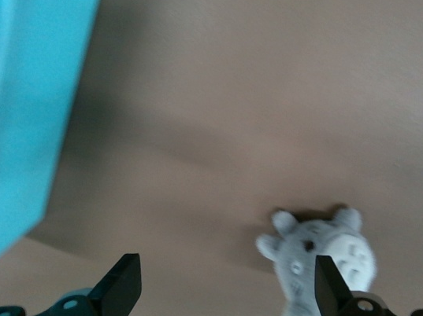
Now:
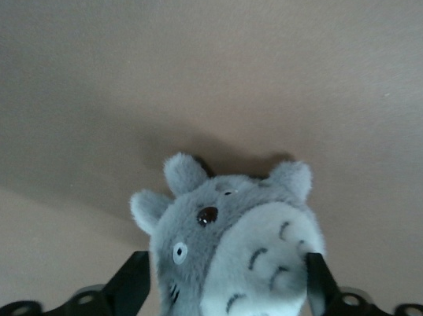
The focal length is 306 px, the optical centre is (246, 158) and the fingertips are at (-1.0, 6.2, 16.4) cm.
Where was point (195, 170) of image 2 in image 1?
[292, 220]
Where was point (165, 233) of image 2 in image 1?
[285, 258]
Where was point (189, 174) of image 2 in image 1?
[289, 223]
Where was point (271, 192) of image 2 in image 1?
[339, 228]
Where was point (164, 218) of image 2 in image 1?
[282, 250]
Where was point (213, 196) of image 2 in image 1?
[308, 235]
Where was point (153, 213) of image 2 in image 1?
[273, 247]
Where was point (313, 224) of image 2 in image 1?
[366, 244]
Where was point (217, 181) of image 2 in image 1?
[305, 225]
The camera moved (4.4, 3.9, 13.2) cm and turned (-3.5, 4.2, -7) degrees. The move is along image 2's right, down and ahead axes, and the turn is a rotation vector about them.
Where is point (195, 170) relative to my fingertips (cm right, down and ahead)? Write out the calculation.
Match in image 1: (292, 220)
Lens distortion: small
Without the rotation = (292, 220) rotated by (3.5, -4.2, 7) degrees = (262, 204)
Shift in x = 262 − 195 = 67 px
Pixels from centre = 262 − 246 = 16 px
Depth = (focal length × move right − pixels from centre × move ahead) / shift = (306 × 4.4 − 16 × 13.2) / 67 = (1346.4 − 211.2) / 67 = 1135.2 / 67 = 16.9 cm
Right of the camera = (x − centre x) × depth / focal length = (195 − 246) × 16.9 / 306 = -2.8 cm
Down from the camera = (y − centre y) × depth / focal length = (170 − 158) × 16.9 / 306 = 0.7 cm
Offset = (right, down, depth) − fingertips = (-2.8, 0.7, 16.9) − (-1.0, 6.2, 16.4) = (-1.8, -5.5, 0.5) cm
Between the fingers? no
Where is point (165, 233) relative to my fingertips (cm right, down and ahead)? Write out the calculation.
Match in image 1: (285, 258)
Lens distortion: small
Without the rotation = (285, 258) rotated by (3.5, -4.2, 7) degrees = (251, 240)
Shift in x = 251 − 165 = 86 px
Pixels from centre = 251 − 246 = 5 px
Depth = (focal length × move right − pixels from centre × move ahead) / shift = (306 × 4.4 − 5 × 13.2) / 86 = (1346.4 − 66) / 86 = 1280.4 / 86 = 14.9 cm
Right of the camera = (x − centre x) × depth / focal length = (165 − 246) × 14.9 / 306 = -3.9 cm
Down from the camera = (y − centre y) × depth / focal length = (233 − 158) × 14.9 / 306 = 3.7 cm
Offset = (right, down, depth) − fingertips = (-3.9, 3.7, 14.9) − (-1.0, 6.2, 16.4) = (-2.9, -2.5, -1.5) cm
Between the fingers? no
